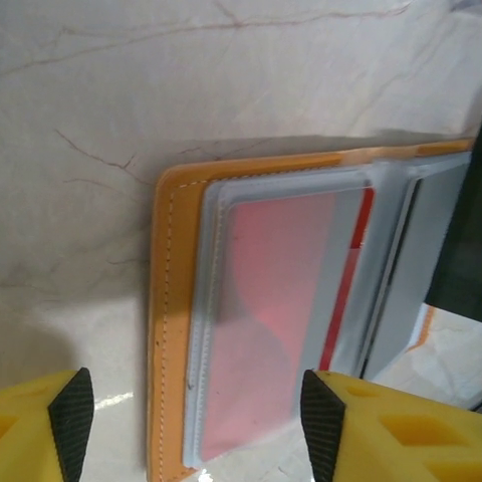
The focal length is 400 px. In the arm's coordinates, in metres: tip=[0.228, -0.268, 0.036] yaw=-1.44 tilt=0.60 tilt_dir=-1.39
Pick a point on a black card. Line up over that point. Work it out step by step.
Black card: pixel (481, 222)
Where the gripper would land: (166, 358)
Error right in the picture ≈ 0.135 m
Error up in the picture ≈ 0.013 m
Picture right, in the arm's axes = (cos(yaw), sin(yaw)) = (cos(-1.44), sin(-1.44)) = (0.130, -0.991)
Picture up, in the arm's axes = (-sin(yaw), cos(yaw)) = (0.991, 0.130)
Move = error right × picture right + error up × picture up = 0.135 × (0.130, -0.991) + 0.013 × (0.991, 0.130) = (0.030, -0.132) m
New position = tip + move = (0.228, -0.268) + (0.030, -0.132) = (0.258, -0.400) m
Length of the move = √(0.030² + (-0.132)²) = 0.135 m
Lined up before the move (within 0.02 m)? 0.135 ≥ 0.02, so no
